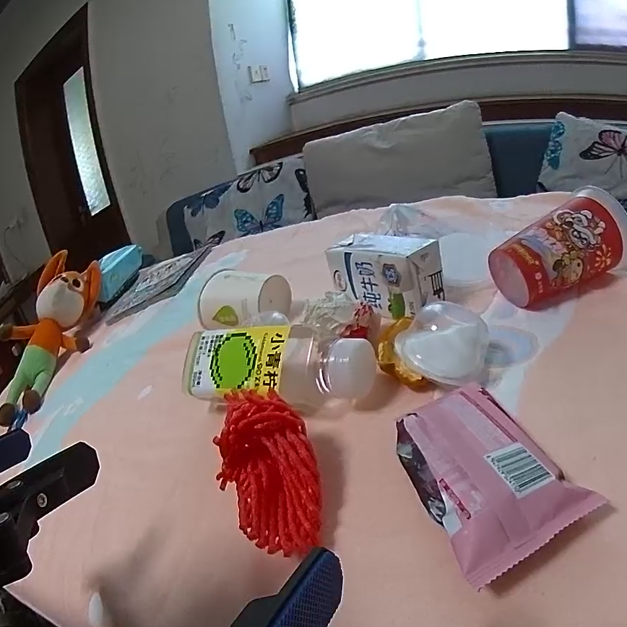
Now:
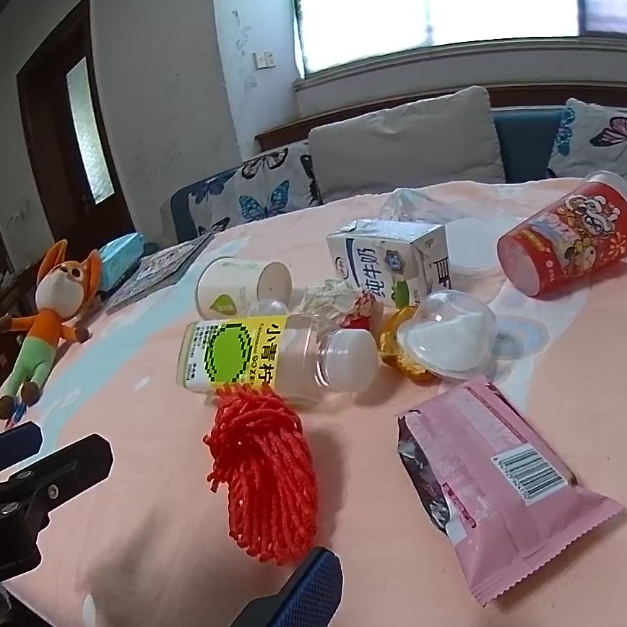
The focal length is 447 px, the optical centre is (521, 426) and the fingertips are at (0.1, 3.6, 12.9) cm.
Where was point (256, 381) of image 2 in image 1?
[261, 387]
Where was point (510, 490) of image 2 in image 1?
[502, 484]
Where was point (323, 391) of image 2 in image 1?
[325, 397]
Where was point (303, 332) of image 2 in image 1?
[304, 342]
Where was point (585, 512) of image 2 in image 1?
[572, 504]
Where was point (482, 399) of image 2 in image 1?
[475, 404]
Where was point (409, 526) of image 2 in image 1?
[407, 524]
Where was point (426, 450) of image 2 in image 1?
[424, 450]
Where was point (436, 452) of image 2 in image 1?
[433, 453]
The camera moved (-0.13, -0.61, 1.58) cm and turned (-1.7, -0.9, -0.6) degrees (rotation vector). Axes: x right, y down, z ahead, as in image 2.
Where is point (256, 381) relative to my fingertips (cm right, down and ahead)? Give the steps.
Same point in image 1: (261, 387)
Lens distortion: significant, but it mostly cancels in the depth
Corrected for the turn = (261, 387) rotated by (1.7, 0.9, 0.6) degrees = (270, 371)
Disparity in x = 270 - 256 = 14 px
Pixels from centre = 270 - 521 = -251 px
Depth = (focal length * move right - pixels from centre * move ahead) / disparity = (447 * (-0.13) - (-251) * 1.58) / 14 = (-58.11 - (-396.58)) / 14 = 338.47 / 14 = 24.2 cm
Right of the camera: about -16.5 cm
Down from the camera: about -2.8 cm
From the fingertips = (right, down, depth) - fingertips = (-16.5, -2.8, 24.2) - (0.1, 3.6, 12.9) = (-16.6, -6.4, 11.3) cm
Between the fingers? no
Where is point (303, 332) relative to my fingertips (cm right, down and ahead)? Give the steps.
Same point in image 1: (304, 342)
Lens distortion: too large to triangulate
Estimated depth: about 25.1 cm
Right of the camera: about -13.6 cm
Down from the camera: about -5.8 cm
From the fingertips = (right, down, depth) - fingertips = (-13.6, -5.8, 25.1) - (0.1, 3.6, 12.9) = (-13.7, -9.4, 12.2) cm
Between the fingers? no
